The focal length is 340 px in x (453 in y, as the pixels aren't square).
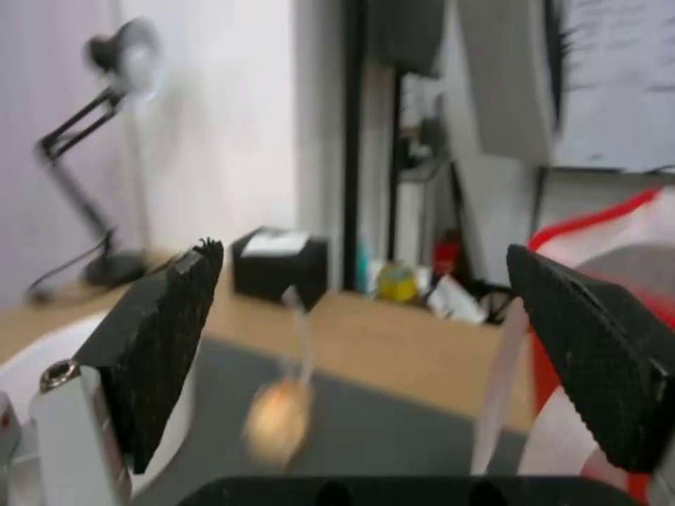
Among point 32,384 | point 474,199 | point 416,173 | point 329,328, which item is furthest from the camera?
point 474,199

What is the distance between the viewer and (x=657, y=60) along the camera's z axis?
200.0cm

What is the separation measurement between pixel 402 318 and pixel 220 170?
1.805ft

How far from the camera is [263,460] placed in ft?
1.47

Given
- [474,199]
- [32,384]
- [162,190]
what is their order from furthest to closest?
[474,199]
[162,190]
[32,384]

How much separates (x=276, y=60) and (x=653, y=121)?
8.020 ft

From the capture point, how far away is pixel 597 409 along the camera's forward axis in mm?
83

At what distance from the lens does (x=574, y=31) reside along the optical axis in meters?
2.12

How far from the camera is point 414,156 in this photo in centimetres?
194.3

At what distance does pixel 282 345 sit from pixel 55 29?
3.152ft

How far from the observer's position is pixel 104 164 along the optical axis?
98.0 cm

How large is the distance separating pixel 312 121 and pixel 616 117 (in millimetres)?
2243

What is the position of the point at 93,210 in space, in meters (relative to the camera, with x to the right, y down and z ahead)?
(-0.628, -0.090, 0.855)

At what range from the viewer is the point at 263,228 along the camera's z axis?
0.88 meters

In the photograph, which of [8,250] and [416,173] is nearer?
[8,250]

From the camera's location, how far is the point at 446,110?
2658mm

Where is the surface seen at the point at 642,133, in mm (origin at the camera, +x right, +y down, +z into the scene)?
(1872, -578, 2089)

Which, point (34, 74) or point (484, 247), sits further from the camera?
point (484, 247)

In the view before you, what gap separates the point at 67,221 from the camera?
1114 millimetres

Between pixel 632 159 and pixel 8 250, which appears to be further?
pixel 632 159

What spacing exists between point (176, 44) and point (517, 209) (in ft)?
8.37

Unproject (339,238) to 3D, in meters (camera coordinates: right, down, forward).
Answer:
(-0.003, -0.044, 1.093)

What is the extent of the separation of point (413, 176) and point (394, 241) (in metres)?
0.42
